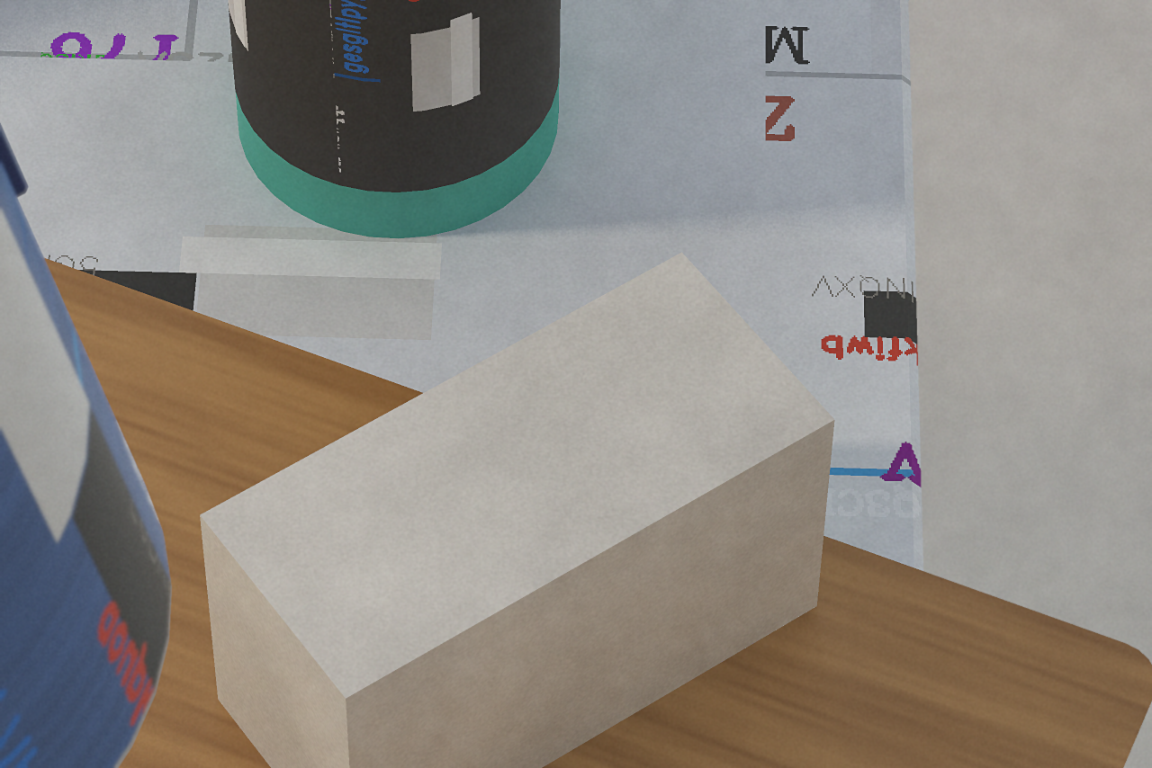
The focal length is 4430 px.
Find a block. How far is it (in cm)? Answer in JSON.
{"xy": [526, 543], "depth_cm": 79.3}
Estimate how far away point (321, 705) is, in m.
0.79
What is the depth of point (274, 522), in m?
0.80
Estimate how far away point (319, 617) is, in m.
0.78
